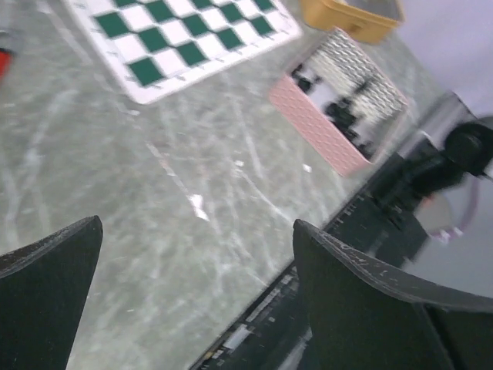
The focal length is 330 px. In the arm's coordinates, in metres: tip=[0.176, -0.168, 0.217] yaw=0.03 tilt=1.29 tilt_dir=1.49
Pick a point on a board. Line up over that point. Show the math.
Board: at (166, 42)
Going straight down, the gripper lands at: (122, 277)
Offset right in the image ≈ 0.021 m
Offset up in the image ≈ 0.303 m
Image right, in the arm's axes = (cos(yaw), sin(yaw)) = (cos(0.03), sin(0.03)) = (1.000, 0.030)
Image up, in the arm's axes = (-sin(yaw), cos(yaw)) = (-0.030, 1.000)
Move = offset right · image right + offset up · image up = 0.021 · (1.000, 0.030) + 0.303 · (-0.030, 1.000) = (0.012, 0.304) m
New position = tip + move = (0.176, -0.168) + (0.012, 0.304) = (0.188, 0.136) m
Distance to move = √(0.012² + 0.304²) = 0.304 m
Lined up before the move (within 0.02 m)? 0.304 ≥ 0.02, so no
